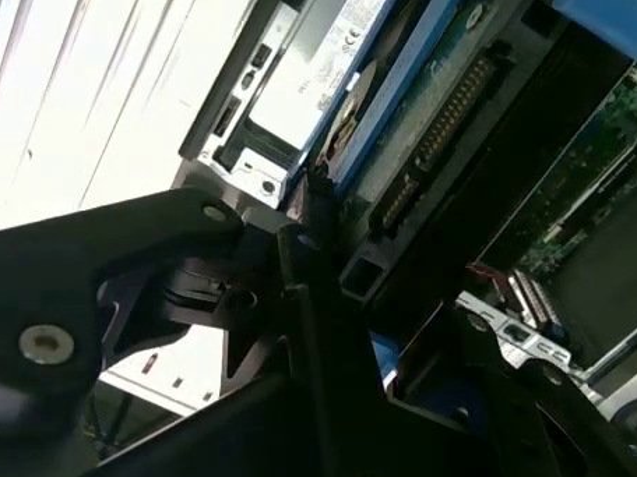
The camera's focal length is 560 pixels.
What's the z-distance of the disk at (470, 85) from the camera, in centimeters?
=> 11.2cm
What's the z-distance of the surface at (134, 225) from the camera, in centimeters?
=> 9.9cm
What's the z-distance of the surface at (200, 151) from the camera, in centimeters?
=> 33.4cm
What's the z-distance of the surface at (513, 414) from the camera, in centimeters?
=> 9.3cm
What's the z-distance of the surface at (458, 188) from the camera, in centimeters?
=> 11.6cm
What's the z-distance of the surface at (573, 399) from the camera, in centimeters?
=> 11.6cm
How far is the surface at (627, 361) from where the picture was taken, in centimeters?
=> 39.5cm
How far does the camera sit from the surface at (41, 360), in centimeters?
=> 6.8cm
